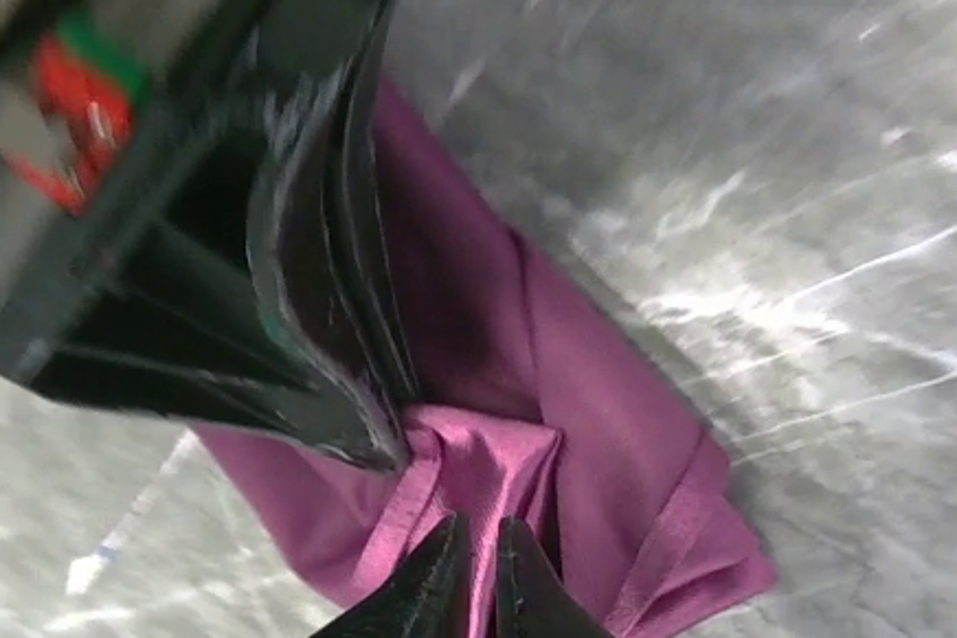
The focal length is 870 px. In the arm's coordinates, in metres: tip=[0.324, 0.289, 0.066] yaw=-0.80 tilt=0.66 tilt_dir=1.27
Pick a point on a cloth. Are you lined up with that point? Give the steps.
Cloth: at (549, 426)
Where the gripper would land if lowered vertically: (542, 476)
Error right in the image ≈ -0.001 m
Error up in the image ≈ 0.009 m
Image right, in the arm's axes = (cos(yaw), sin(yaw)) = (cos(-0.80), sin(-0.80)) = (0.697, -0.717)
Image up, in the arm's axes = (-sin(yaw), cos(yaw)) = (0.717, 0.697)
Move = error right · image right + error up · image up = -0.001 · (0.697, -0.717) + 0.009 · (0.717, 0.697) = (0.006, 0.007) m
Target = tip + move = (0.324, 0.289) + (0.006, 0.007) = (0.330, 0.296) m
Length of the move = √(0.006² + 0.007²) = 0.009 m
Lined up (within 0.02 m)? 0.009 < 0.02, so yes
